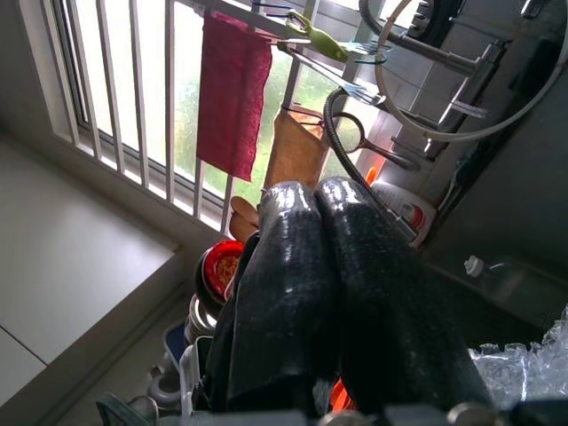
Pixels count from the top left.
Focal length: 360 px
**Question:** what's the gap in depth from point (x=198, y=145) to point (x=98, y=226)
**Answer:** About 21.3 centimeters.

